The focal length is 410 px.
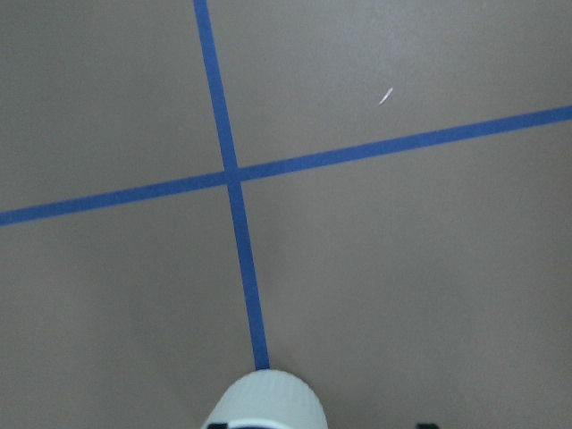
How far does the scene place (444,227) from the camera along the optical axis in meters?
0.287

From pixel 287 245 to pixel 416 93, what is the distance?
0.469 ft

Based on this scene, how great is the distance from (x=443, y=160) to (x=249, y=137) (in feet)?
0.456

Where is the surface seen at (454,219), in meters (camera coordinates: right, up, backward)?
(0.116, -0.004, -0.288)

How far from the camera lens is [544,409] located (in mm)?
273

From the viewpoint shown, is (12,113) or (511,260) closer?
(511,260)

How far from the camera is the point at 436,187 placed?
290 mm

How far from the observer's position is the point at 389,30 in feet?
0.990

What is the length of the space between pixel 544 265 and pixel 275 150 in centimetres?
20.2

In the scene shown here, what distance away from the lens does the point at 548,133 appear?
290mm

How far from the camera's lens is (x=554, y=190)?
0.286 m

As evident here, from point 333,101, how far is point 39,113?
0.218 meters

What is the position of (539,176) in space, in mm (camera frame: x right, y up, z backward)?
(176, 26, -288)

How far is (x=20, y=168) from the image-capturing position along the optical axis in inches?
11.94

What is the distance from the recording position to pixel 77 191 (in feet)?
0.984

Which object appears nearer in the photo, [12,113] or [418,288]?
[418,288]

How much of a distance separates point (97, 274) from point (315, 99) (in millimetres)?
200

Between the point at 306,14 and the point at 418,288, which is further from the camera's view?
the point at 306,14

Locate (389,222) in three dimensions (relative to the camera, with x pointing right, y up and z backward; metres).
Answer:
(0.071, -0.007, -0.289)

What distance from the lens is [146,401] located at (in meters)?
0.284

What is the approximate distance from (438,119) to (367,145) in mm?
54
